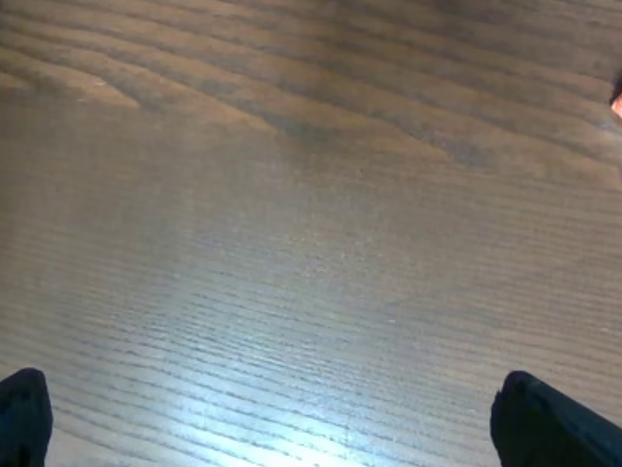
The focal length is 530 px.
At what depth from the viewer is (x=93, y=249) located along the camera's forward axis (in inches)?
10.89

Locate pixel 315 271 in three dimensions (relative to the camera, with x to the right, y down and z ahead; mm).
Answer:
(2, 19, 274)

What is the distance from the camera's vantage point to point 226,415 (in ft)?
0.913

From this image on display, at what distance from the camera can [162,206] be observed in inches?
10.81

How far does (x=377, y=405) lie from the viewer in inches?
10.84

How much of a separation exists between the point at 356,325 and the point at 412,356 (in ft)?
0.104

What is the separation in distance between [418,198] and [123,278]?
15.9cm

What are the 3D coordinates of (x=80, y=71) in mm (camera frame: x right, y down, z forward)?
(-124, -87, 273)

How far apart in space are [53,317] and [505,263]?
23.8 centimetres

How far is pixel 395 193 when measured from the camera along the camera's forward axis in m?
0.271

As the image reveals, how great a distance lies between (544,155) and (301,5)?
14.3 centimetres

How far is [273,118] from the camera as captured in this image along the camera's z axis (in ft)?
0.889

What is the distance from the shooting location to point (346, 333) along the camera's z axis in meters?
0.274

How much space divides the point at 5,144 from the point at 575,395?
0.323 meters

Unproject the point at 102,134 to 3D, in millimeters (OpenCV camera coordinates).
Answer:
(-112, -53, 274)

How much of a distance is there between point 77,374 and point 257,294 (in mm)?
108

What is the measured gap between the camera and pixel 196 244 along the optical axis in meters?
0.275

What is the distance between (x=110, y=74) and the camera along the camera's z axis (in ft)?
0.894
